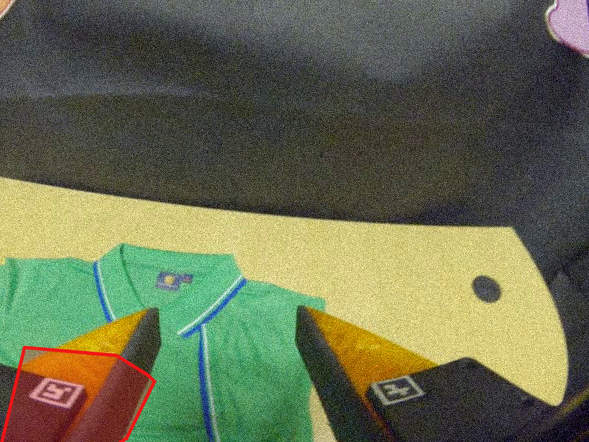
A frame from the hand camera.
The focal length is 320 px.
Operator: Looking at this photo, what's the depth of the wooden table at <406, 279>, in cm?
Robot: 38.9
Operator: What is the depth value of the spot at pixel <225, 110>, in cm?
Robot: 34.3
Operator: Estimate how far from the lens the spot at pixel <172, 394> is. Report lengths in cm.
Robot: 22.7
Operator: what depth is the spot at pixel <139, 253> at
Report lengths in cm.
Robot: 34.6
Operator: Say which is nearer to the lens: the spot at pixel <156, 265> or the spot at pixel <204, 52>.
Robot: spot at pixel <204, 52>
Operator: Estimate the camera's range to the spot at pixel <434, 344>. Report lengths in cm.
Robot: 30.8
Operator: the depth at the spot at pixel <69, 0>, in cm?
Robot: 21.3
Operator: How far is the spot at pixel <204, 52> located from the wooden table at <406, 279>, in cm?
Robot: 40.3
